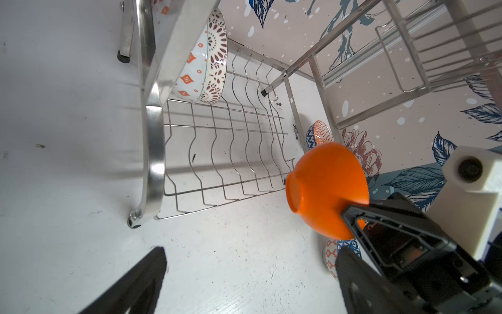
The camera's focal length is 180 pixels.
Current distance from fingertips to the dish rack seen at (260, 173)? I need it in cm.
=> About 28.6 cm.
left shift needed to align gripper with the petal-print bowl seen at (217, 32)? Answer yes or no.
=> Yes.
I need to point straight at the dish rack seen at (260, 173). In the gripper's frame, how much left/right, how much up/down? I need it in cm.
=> 2.5 cm right, 11.9 cm down.
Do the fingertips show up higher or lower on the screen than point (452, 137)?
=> Lower.
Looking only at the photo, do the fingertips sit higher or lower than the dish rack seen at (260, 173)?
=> Lower.
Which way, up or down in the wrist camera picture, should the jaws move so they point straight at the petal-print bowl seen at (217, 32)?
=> Up.
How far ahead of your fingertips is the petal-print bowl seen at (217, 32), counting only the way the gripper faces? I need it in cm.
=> About 17.2 cm.
